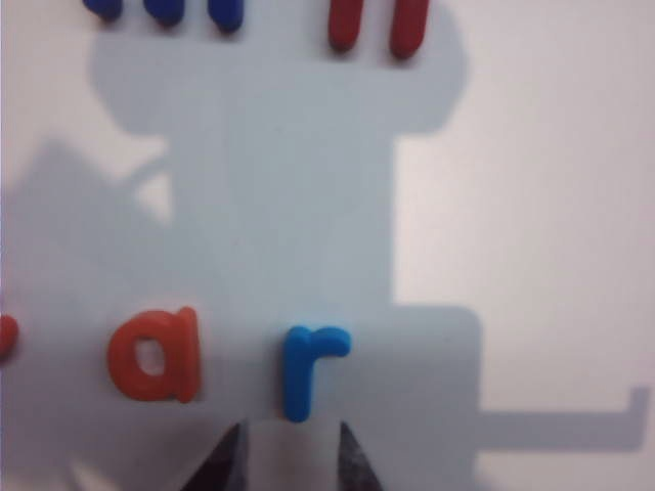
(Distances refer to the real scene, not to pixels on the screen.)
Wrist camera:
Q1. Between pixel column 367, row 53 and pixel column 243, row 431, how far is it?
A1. 8.5 centimeters

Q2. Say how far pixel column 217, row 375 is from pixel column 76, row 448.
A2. 4.5 centimeters

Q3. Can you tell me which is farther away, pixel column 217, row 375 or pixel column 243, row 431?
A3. pixel column 217, row 375

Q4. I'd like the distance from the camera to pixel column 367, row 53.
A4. 10.4 centimeters

